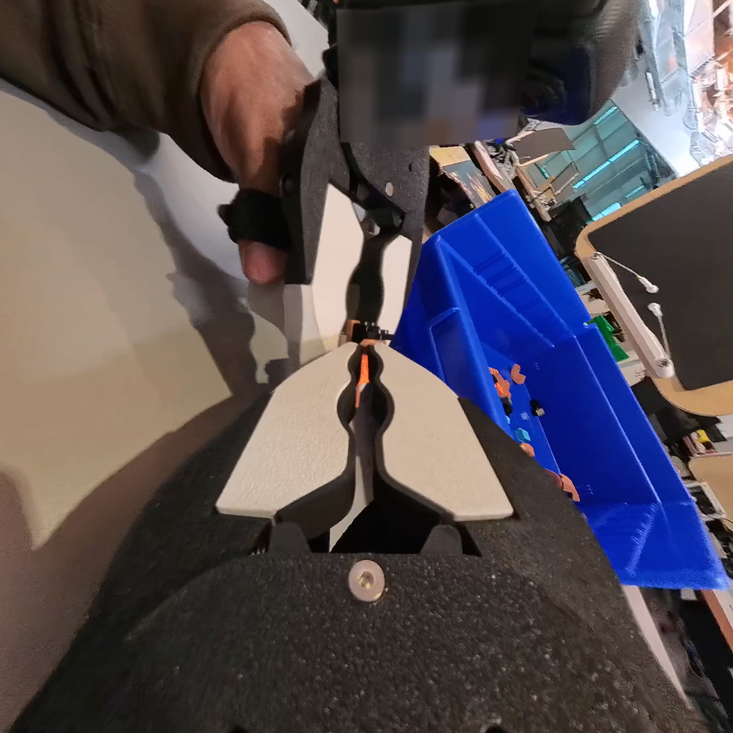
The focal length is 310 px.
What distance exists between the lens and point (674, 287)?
16.89 inches

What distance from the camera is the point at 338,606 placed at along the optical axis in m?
0.047

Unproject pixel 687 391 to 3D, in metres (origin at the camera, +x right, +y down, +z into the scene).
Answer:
(0.414, 0.032, 0.397)

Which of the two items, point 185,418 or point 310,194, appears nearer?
point 310,194

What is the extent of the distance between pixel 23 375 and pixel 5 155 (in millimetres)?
123

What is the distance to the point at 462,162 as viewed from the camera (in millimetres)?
532

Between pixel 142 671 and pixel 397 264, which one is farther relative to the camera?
pixel 397 264

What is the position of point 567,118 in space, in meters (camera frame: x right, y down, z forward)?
(0.073, -0.090, 0.112)

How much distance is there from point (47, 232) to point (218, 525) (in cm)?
18.9

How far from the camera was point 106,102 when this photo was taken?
173 millimetres

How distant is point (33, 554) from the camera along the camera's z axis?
10.9 centimetres

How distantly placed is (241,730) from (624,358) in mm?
2355

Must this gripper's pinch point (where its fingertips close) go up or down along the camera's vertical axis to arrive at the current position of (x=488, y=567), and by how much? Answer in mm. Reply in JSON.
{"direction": "down", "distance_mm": 43}

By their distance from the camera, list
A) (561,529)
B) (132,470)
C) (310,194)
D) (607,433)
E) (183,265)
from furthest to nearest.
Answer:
1. (607,433)
2. (183,265)
3. (132,470)
4. (310,194)
5. (561,529)

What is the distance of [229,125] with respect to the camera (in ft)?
0.479

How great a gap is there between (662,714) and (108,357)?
7.95 inches

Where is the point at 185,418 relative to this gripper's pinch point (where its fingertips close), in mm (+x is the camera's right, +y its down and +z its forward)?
(-93, 35, 14)

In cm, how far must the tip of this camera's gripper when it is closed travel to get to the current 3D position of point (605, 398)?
35.0

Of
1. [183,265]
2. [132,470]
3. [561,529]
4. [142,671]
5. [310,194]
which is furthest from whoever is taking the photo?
[183,265]

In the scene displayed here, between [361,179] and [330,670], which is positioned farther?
[361,179]

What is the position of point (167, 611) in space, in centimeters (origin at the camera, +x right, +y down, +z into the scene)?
(-3.0, 3.6, 4.6)

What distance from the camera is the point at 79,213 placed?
168mm

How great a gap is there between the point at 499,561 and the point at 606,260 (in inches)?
23.25

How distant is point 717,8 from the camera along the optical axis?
12.417 feet

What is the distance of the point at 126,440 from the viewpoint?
139mm

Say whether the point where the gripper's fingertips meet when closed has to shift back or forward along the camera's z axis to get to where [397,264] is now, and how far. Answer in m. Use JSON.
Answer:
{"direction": "forward", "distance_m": 0.025}

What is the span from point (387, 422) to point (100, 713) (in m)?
0.068
